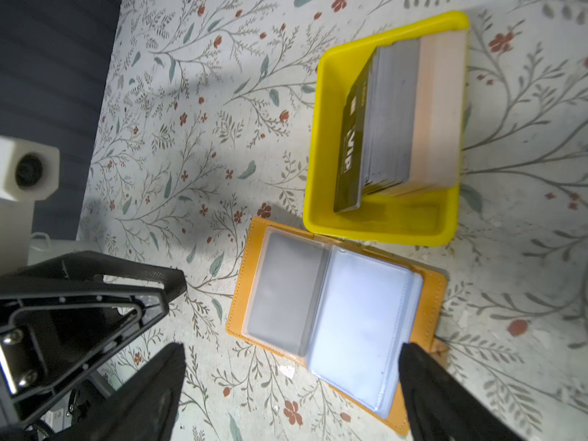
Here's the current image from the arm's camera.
<question>How far does the camera sit from the grey card at (284, 294)?</question>
<answer>21.9 cm.</answer>
<question>For this image, determine the depth of point (499, 228).</question>
<answer>15.5 cm.</answer>
<question>the depth at point (500, 315)?</question>
<answer>15.0 cm.</answer>
<question>How distant is point (390, 28) from the grey card at (284, 294)?</question>
<answer>23.1 cm.</answer>
<question>Can you estimate how far point (500, 315) is from point (169, 358)?</question>
<answer>18.0 cm.</answer>
<question>Going by depth from the camera, is point (390, 28) the nearer one relative to point (45, 192)? Yes or no?</question>
<answer>No.</answer>
<question>Figure out whether point (297, 147) or point (333, 171) is nearer the camera.</question>
<answer>Point (333, 171).</answer>
